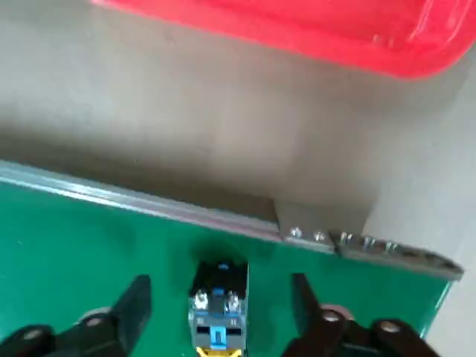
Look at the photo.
To be aimed dead at the red tray near (409, 39), I should move in my camera view up.
Measured against the claw, the red tray near (409, 39) lies right.
The camera sees the red tray near (409, 39) at a depth of 7.8 inches.
